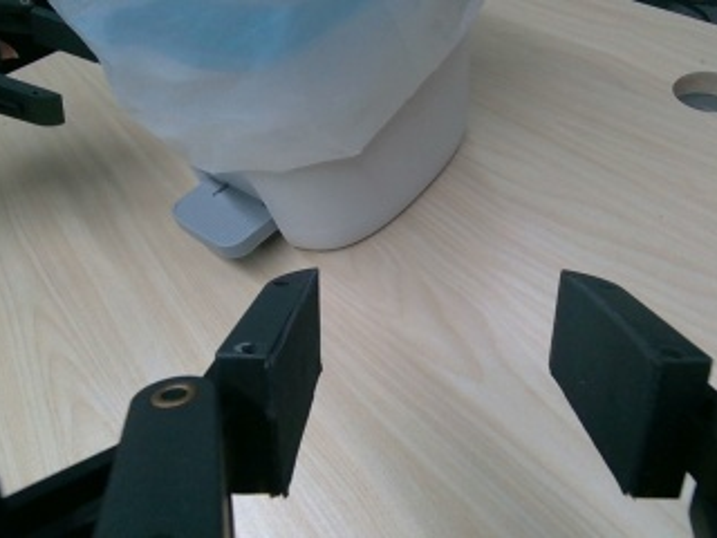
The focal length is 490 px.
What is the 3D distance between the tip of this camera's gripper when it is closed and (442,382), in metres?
0.144

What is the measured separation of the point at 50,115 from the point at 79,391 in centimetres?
16.6

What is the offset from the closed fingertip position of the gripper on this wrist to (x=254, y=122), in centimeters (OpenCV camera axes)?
(-6.0, -7.0, 10.1)

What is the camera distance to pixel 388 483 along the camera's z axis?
0.220 m

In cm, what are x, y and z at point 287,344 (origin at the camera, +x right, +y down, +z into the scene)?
(-1.1, 1.2, 8.0)

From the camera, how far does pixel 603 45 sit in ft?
1.268

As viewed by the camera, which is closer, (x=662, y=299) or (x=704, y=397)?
(x=704, y=397)

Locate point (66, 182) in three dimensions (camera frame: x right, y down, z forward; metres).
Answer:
(-0.234, -0.069, 0.405)

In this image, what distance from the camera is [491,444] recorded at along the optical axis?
8.69 inches

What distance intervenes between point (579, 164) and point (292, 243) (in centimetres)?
19.5

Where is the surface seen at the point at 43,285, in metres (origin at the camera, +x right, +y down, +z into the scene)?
(-0.210, 0.011, 0.339)

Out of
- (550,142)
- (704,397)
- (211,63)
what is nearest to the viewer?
(704,397)

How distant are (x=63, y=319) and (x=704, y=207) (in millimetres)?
399

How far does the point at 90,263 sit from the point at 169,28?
0.699 ft

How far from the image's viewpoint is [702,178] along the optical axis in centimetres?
28.7

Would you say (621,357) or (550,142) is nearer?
(621,357)

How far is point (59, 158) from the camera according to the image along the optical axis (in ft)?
1.407

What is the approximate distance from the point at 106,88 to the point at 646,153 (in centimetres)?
48.0

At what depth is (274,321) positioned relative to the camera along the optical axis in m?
0.083

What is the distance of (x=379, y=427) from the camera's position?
0.777 feet

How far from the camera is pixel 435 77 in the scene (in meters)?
0.265

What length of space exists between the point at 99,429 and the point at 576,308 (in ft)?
0.858

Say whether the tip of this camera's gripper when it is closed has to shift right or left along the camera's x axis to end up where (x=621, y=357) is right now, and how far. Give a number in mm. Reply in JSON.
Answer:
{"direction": "right", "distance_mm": 27}

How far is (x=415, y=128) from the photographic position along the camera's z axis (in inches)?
10.86

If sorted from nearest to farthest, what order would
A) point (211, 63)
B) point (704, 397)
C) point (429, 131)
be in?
point (704, 397)
point (211, 63)
point (429, 131)

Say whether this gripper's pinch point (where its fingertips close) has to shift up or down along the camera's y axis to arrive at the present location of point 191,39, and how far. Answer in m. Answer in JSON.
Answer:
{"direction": "up", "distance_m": 0.093}

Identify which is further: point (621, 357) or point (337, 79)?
point (337, 79)
